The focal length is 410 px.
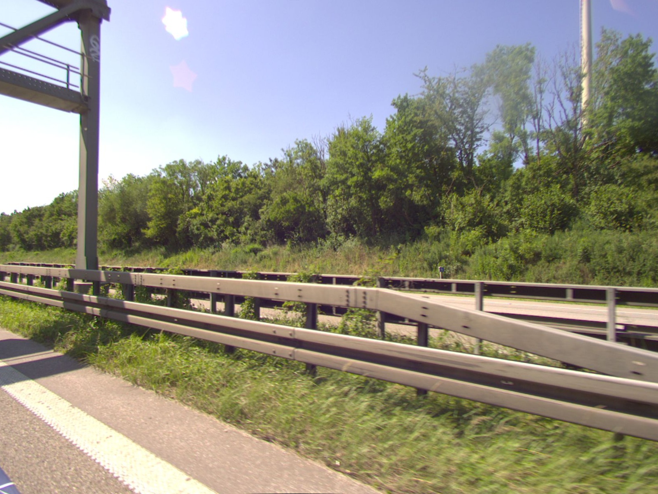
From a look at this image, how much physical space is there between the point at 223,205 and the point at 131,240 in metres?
25.9

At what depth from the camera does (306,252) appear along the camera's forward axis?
120 ft

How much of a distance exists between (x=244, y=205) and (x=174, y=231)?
45.9 feet

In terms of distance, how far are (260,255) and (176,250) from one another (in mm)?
18604

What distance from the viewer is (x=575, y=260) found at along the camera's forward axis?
22977 millimetres

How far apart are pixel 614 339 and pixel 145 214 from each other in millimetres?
59512

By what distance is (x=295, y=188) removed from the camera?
147 ft

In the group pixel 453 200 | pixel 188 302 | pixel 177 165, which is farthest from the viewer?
pixel 177 165

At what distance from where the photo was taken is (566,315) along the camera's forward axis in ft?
42.8

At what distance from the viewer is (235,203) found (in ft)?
149

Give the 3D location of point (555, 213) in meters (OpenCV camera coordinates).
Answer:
(13.99, -2.00, 26.70)

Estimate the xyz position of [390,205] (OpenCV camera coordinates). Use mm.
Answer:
(4631, -3055, 31583)

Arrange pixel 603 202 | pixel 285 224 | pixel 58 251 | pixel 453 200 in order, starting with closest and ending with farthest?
pixel 603 202, pixel 453 200, pixel 285 224, pixel 58 251

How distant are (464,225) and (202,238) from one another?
28.9 metres

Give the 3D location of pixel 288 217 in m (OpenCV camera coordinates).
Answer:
(-3.78, -2.61, 37.32)

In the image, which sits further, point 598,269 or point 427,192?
point 427,192

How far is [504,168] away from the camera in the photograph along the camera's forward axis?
3311 centimetres

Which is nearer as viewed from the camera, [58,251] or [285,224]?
[285,224]

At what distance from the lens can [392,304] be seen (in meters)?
15.2

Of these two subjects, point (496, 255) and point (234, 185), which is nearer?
point (496, 255)

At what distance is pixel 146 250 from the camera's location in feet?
185

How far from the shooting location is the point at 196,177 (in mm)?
51457

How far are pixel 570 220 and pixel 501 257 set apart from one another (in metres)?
5.52
